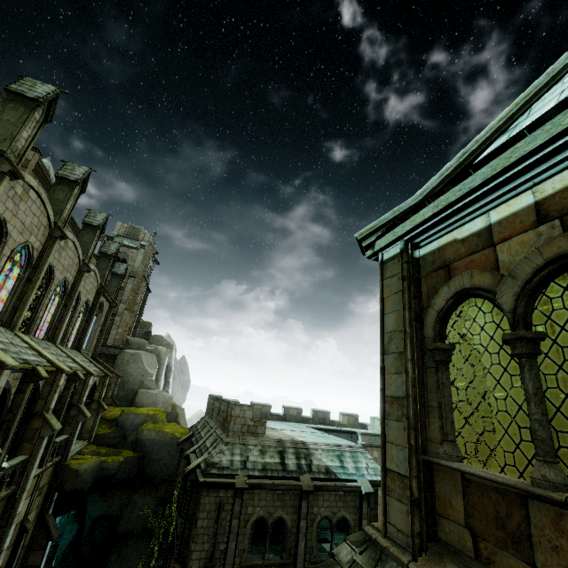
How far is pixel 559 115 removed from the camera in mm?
2566

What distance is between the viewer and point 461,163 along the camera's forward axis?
4.75 m

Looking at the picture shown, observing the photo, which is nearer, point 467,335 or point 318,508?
point 467,335

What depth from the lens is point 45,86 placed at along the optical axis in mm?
13898

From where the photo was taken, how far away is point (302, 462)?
17000 mm

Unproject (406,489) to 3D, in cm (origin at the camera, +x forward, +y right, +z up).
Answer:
(329, 142, -238)

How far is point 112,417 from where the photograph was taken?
2792 cm

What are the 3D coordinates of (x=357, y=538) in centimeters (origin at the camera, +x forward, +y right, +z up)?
(360, 93, -322)

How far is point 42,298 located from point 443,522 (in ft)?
76.5

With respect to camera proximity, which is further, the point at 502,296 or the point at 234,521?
the point at 234,521

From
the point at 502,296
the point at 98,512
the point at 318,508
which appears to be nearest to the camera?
the point at 502,296

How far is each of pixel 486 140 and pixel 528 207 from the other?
2601 millimetres

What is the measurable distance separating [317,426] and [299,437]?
1055 centimetres

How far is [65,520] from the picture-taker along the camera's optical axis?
24297 millimetres

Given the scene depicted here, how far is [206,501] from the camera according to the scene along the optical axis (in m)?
14.4

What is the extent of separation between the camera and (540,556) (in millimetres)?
2203

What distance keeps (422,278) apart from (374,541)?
11.0 ft

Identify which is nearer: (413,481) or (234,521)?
(413,481)

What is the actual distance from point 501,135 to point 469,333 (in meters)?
3.29

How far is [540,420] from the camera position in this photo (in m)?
2.41

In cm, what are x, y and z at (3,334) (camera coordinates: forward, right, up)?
(1352, -1338, -239)

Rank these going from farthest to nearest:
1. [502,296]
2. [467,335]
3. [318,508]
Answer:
[318,508] > [467,335] > [502,296]

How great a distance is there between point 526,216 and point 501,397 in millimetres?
3047
